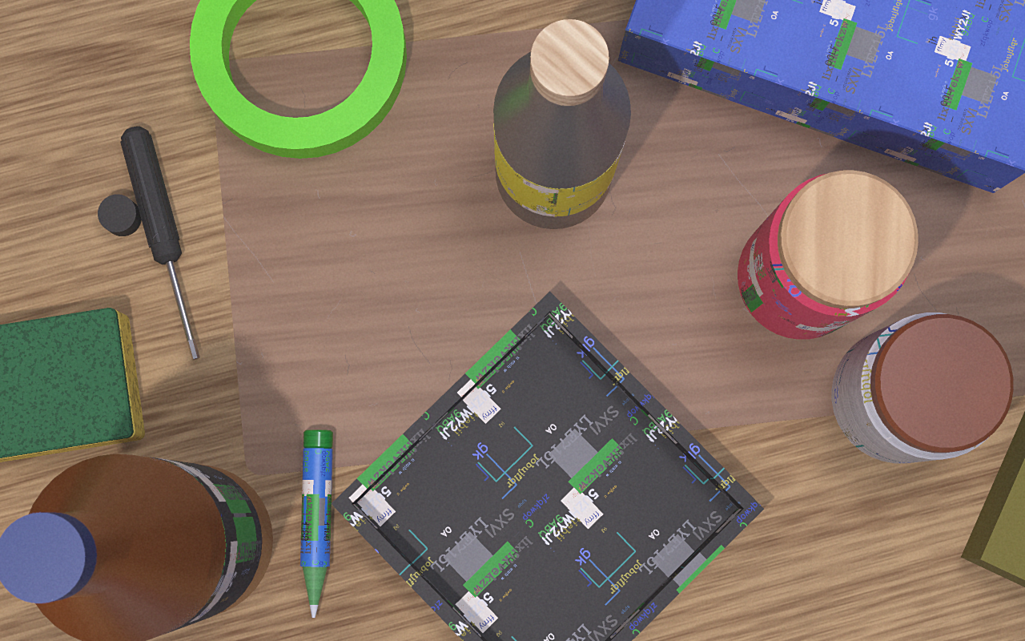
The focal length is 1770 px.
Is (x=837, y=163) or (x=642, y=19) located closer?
(x=642, y=19)

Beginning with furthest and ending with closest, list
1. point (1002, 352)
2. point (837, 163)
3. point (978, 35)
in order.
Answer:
point (837, 163)
point (978, 35)
point (1002, 352)

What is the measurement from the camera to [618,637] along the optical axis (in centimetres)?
85.5

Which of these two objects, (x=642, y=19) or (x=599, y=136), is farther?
(x=642, y=19)

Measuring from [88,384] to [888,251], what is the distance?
0.387m

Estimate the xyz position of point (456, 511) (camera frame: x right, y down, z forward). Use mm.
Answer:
(-28, 96, 886)

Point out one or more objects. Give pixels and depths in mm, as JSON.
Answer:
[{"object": "marker", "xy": [316, 511], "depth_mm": 874}]

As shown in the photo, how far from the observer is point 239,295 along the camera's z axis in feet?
2.953

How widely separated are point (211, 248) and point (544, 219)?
0.566ft

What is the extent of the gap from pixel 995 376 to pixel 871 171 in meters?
0.155

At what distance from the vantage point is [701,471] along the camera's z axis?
0.887 meters

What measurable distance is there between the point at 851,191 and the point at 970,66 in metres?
0.128

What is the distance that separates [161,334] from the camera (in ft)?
2.948

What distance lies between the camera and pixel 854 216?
2.522 ft

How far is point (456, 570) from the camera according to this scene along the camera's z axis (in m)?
0.883

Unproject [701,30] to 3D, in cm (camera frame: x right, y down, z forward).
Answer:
(9.1, -14.0, 85.3)

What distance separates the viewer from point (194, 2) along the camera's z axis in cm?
91.7

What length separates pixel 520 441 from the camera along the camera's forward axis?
89.0 centimetres
